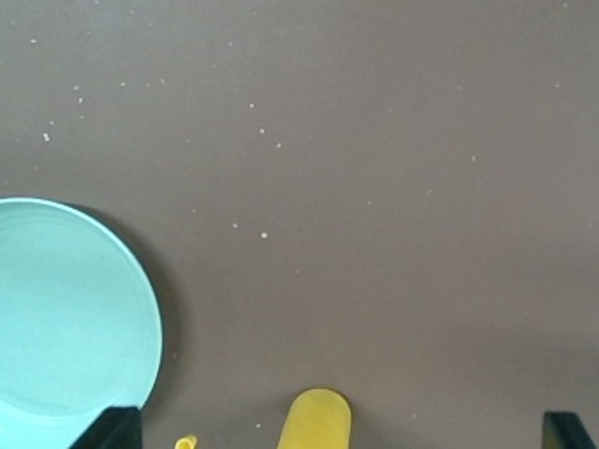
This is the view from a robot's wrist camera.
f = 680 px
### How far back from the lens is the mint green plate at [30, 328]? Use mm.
560 millimeters

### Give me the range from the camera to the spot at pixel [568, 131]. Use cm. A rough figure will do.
46 centimeters

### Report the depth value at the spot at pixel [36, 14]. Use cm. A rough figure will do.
52 centimeters

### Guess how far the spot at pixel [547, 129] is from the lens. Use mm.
466 millimeters

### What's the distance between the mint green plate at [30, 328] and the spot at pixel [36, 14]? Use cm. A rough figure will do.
24 centimeters

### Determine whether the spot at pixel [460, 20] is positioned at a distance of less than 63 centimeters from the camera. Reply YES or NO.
YES

